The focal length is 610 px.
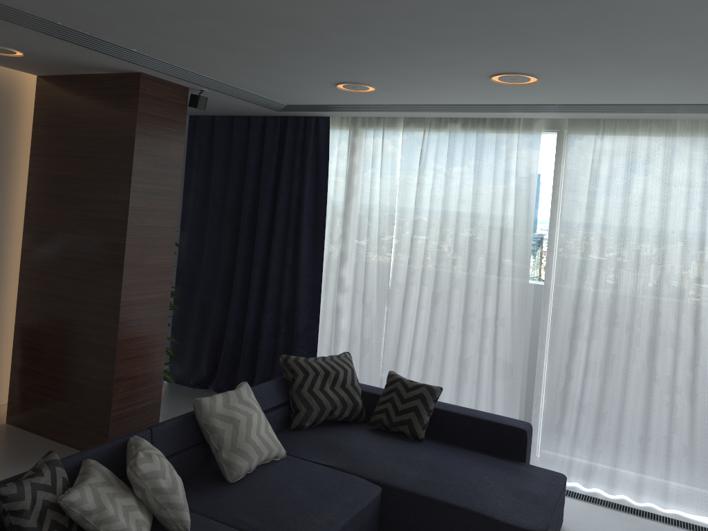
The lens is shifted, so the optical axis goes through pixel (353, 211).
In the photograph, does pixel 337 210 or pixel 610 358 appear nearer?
pixel 610 358

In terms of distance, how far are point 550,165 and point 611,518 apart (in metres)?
2.38

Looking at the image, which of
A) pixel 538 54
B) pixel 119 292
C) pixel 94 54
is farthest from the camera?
pixel 119 292

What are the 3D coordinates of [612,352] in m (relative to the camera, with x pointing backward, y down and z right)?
(-4.15, 0.96, 1.75)

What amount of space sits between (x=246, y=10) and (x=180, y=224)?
3737 mm

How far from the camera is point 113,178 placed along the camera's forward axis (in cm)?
407

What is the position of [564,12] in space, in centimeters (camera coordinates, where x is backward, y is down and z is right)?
(-222, -72, 76)

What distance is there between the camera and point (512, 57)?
2.88 metres

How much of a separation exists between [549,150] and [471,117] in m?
0.63

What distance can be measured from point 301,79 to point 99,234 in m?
1.72

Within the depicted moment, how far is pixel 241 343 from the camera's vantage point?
18.4ft

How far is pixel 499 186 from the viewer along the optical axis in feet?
15.2

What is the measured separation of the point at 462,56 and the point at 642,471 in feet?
9.93

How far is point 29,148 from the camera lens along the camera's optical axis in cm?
459

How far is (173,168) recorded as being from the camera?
4.33 meters

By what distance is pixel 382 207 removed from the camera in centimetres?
504

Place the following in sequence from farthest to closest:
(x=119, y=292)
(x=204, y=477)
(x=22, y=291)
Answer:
(x=22, y=291)
(x=119, y=292)
(x=204, y=477)

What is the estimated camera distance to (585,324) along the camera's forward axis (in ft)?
14.1

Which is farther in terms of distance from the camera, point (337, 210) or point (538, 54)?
point (337, 210)

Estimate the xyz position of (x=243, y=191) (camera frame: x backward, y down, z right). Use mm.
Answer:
(-5640, -183, -1018)

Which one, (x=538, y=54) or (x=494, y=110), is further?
(x=494, y=110)

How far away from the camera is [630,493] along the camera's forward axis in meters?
4.09

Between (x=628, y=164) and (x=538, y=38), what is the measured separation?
6.46ft
